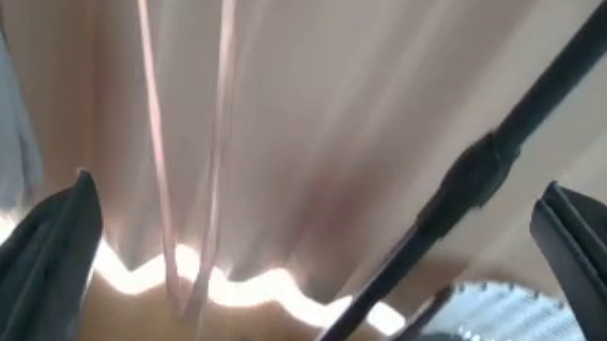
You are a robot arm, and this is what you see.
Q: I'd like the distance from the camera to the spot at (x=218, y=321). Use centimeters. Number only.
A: 107.1
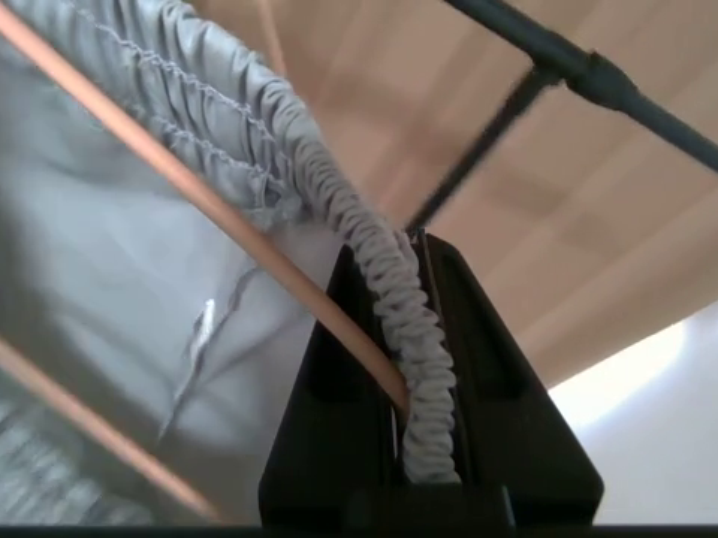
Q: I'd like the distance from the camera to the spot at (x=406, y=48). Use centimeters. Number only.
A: 71.0
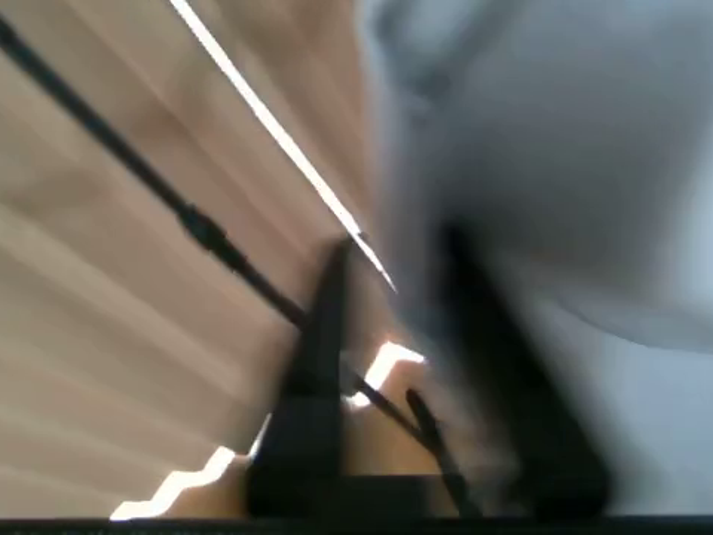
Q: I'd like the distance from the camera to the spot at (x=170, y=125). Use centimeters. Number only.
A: 75.0
